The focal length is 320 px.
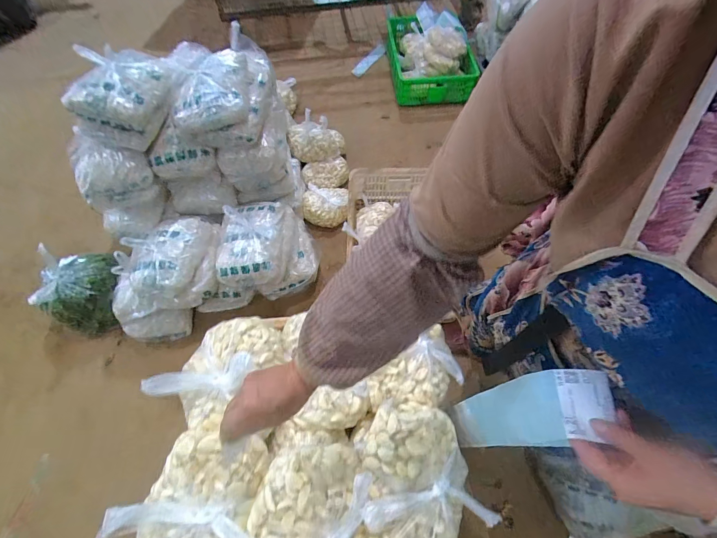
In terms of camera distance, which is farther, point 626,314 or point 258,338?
point 258,338

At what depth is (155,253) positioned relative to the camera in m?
0.960

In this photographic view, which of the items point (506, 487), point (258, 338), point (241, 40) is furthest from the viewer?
point (241, 40)

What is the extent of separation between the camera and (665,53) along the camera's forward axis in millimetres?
143

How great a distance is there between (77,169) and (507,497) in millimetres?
1544

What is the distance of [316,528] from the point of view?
0.431m

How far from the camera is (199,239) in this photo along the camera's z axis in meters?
1.009

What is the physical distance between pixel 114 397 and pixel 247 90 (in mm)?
1042

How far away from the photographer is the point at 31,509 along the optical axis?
35.27 inches

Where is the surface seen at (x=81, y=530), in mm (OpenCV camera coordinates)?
(-768, 723, 897)

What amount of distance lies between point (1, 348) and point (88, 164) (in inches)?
27.19

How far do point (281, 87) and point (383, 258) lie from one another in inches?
59.49

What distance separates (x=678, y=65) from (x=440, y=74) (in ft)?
5.345

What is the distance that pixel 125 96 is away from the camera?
869 mm

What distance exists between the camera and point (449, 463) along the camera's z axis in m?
0.491

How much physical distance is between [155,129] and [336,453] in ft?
3.263

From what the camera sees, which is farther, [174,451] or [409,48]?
[409,48]

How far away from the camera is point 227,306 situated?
3.720ft

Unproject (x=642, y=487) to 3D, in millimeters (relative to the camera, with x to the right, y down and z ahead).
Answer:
(241, 185, 274)

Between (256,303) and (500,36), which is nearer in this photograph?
(256,303)

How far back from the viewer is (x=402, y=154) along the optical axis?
1621mm

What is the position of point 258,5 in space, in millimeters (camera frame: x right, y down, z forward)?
(-645, -1694, 2084)

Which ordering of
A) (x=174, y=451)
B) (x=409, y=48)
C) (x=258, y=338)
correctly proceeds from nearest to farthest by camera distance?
(x=174, y=451)
(x=258, y=338)
(x=409, y=48)
